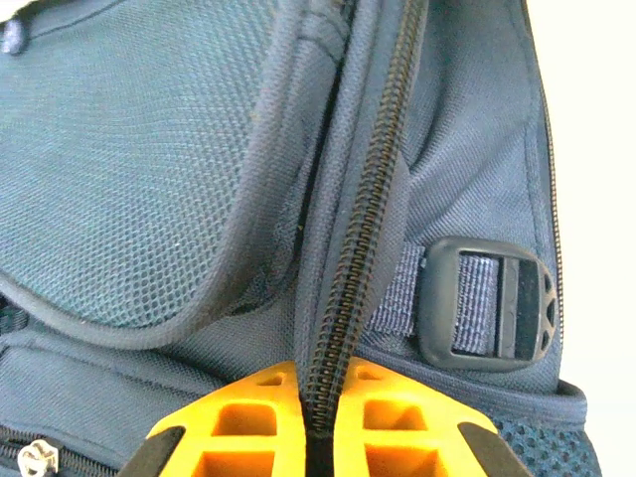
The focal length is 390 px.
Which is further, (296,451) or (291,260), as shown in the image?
(291,260)

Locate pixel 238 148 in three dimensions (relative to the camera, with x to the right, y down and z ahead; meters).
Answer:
(-0.016, -0.019, 0.083)

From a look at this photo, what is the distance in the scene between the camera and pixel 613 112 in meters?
0.15

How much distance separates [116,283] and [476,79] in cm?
12.3

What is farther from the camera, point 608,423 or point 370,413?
point 608,423

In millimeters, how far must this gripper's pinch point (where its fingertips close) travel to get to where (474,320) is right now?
46

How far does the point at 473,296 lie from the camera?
0.11 meters

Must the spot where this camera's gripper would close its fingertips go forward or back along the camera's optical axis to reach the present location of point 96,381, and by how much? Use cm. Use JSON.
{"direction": "forward", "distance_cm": 3.0}

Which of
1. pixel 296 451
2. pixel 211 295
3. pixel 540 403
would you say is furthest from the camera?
pixel 540 403

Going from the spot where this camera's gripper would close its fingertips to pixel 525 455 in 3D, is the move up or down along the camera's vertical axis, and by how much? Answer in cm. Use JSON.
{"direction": "down", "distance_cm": 2.5}

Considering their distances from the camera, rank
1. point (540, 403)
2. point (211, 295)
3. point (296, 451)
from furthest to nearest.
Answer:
point (540, 403) → point (211, 295) → point (296, 451)

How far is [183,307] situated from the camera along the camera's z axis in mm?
80

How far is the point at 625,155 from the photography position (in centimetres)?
14.7

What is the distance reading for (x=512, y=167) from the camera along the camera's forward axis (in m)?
0.12

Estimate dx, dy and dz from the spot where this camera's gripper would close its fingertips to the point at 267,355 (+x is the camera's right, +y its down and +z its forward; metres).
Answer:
(-0.014, -0.001, 0.013)

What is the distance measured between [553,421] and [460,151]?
82 millimetres

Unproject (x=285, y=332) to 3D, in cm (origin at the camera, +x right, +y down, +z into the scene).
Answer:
(-0.8, 2.6, 10.3)

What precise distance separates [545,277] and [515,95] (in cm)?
6.3

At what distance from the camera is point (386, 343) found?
0.354 feet

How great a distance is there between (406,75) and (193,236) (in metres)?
0.06

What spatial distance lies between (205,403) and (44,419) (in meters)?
0.10

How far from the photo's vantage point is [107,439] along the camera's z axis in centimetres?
12.1

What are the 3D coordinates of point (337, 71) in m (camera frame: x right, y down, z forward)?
(0.005, -0.036, 0.085)

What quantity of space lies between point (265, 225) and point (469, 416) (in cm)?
5.3

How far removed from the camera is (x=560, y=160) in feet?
0.51

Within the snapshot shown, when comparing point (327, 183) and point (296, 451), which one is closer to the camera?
point (296, 451)

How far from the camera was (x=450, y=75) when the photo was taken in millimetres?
126
